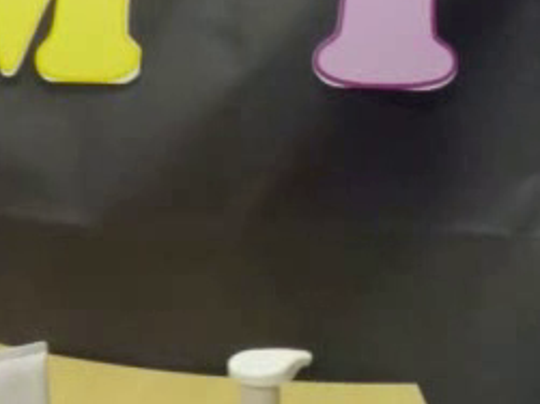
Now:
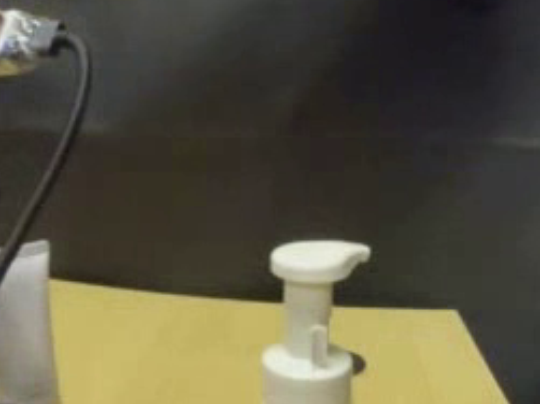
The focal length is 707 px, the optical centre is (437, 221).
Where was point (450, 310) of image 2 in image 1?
[410, 384]
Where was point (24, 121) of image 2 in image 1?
[11, 208]
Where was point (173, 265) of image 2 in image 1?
[151, 344]
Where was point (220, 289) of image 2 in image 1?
[195, 365]
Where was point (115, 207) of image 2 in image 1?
[97, 290]
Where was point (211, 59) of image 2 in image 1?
[182, 155]
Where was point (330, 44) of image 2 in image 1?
[290, 143]
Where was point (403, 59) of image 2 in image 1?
[359, 153]
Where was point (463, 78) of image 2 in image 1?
[416, 170]
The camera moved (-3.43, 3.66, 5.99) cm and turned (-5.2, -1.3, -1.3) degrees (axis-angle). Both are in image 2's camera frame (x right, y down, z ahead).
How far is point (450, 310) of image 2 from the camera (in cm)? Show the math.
Match in image 1: (410, 384)
Lens distortion: too large to triangulate
Estimated depth ≈ 86.5 cm
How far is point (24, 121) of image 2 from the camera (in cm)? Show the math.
Match in image 1: (11, 208)
Lens distortion: too large to triangulate
Estimated depth ≈ 73.2 cm
